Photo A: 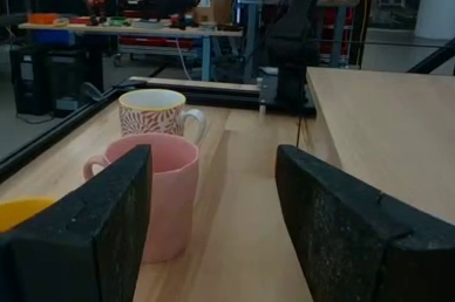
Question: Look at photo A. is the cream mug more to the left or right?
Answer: left

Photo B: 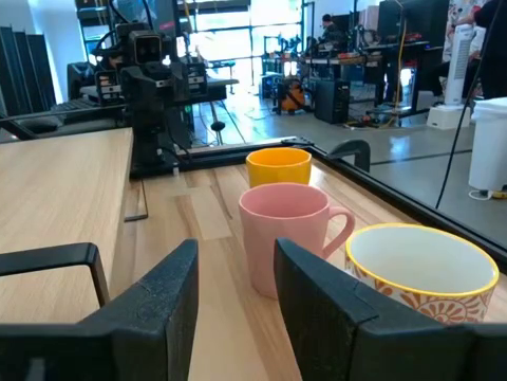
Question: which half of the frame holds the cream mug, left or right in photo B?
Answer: right

